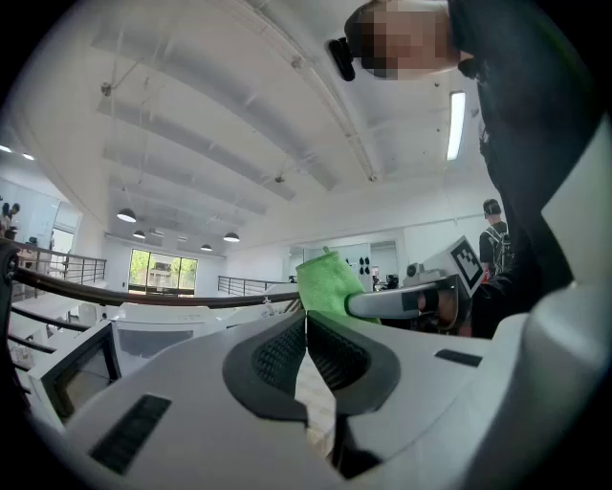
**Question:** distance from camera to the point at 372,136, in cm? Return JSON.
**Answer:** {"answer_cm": 197.0}

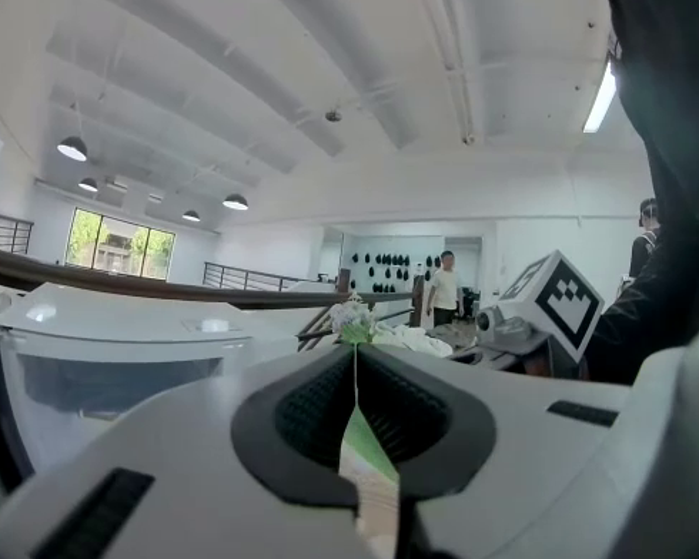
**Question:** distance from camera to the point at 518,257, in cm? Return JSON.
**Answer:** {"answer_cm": 292.2}

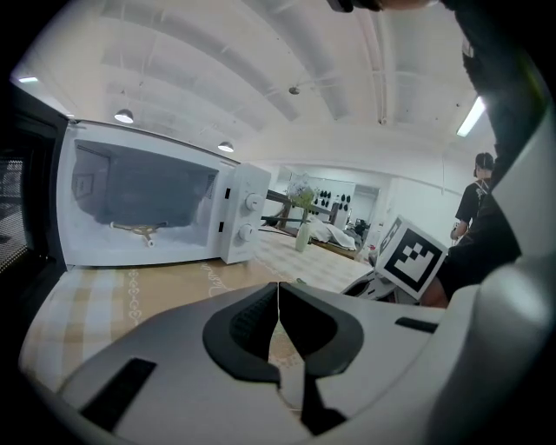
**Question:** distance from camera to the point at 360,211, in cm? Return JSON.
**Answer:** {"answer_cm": 412.3}

